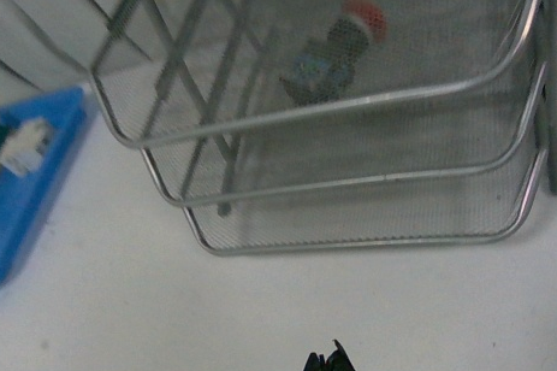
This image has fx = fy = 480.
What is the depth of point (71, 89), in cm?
64.1
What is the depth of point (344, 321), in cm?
34.5
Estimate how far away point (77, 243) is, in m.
0.515
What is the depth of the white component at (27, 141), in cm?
65.3
